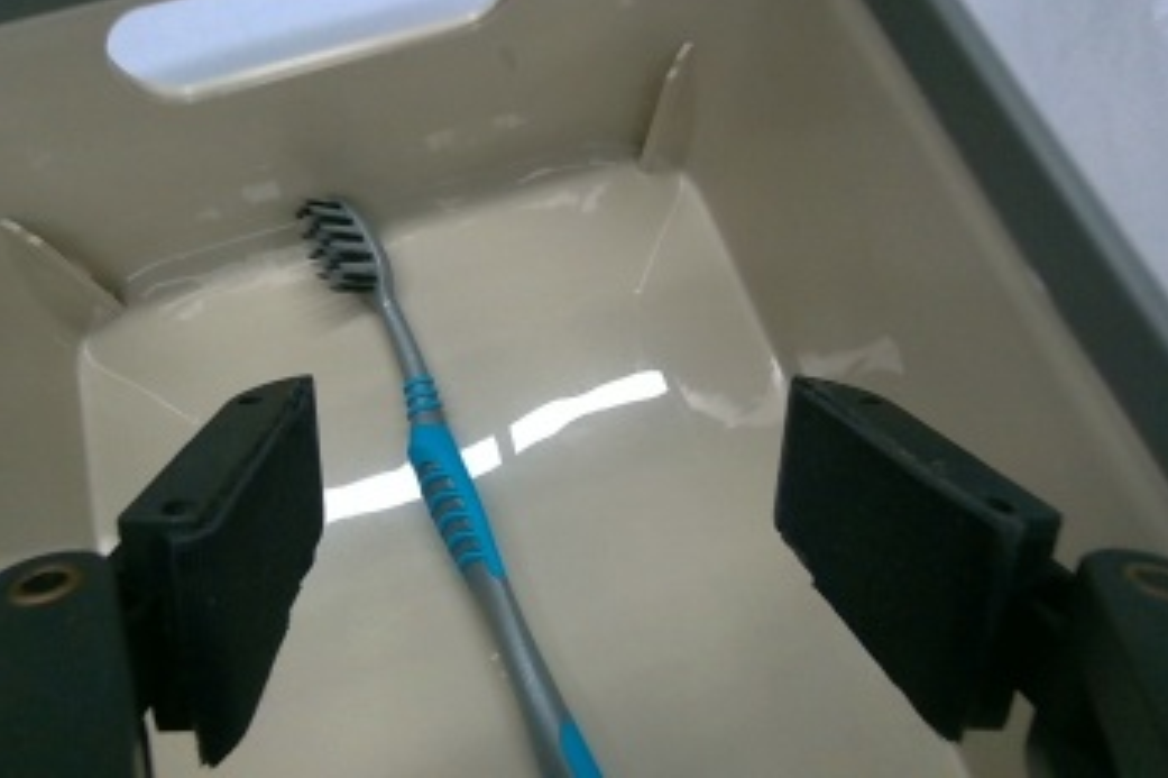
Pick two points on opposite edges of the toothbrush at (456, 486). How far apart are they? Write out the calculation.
Actual span ≈ 1.2 cm
Endpoints: (424, 501), (474, 479)
Apparent span = √((474 - 424)² + (501 - 479)²) = 55 px
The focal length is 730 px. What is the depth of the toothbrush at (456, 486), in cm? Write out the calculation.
Distance from the camera = focal length × actual span / apparent span = 730 × 1.2 / 55 = 15.9 cm
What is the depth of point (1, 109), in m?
0.144
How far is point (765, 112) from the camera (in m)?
0.159
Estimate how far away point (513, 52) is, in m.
0.168
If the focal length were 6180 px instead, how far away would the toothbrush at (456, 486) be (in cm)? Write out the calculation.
Distance from the camera = focal length × actual span / apparent span = 6180 × 1.2 / 55 = 134.8 cm
